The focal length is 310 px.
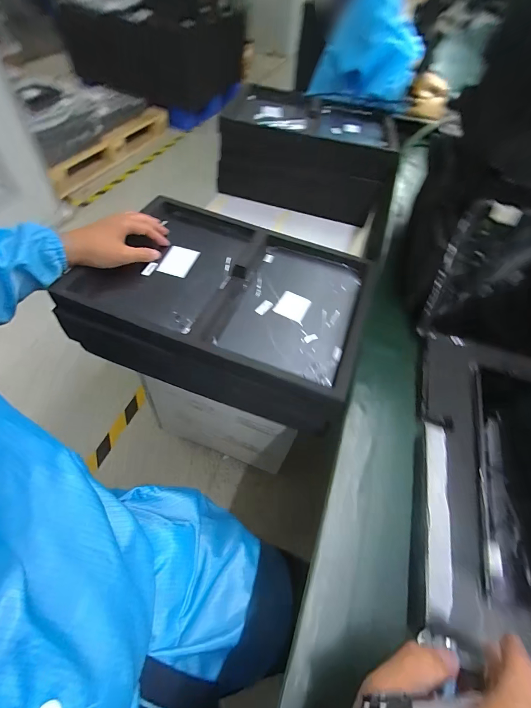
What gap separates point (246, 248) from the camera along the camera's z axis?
0.562 m

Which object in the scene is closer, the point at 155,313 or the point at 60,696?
the point at 60,696

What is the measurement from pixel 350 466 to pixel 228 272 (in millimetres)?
347

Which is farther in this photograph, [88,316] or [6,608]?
[88,316]

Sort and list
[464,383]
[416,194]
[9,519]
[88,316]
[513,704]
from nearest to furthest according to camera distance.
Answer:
[513,704] → [9,519] → [464,383] → [88,316] → [416,194]

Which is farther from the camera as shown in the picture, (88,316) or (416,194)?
(416,194)

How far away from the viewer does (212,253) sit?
21.90 inches

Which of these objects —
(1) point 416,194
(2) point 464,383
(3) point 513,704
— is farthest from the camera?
(1) point 416,194

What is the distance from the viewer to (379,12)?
852 mm

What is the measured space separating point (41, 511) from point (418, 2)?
160.9cm

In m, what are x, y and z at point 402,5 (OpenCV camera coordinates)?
(0.382, -0.974, 0.881)

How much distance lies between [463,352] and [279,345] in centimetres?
25.3

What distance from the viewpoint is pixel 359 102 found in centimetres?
93.1

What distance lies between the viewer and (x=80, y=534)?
29.6 centimetres

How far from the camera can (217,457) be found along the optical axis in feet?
3.565

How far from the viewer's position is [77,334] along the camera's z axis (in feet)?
1.630

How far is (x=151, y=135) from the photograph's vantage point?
2.081 metres

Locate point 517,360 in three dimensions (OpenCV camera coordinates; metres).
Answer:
(0.352, 0.009, 0.440)

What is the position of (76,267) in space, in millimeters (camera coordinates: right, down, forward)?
(-279, -129, 466)

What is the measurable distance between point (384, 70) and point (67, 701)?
131.5cm

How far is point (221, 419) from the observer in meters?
0.823

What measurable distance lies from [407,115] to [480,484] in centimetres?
99.1

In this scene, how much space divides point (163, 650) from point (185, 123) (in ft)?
9.309
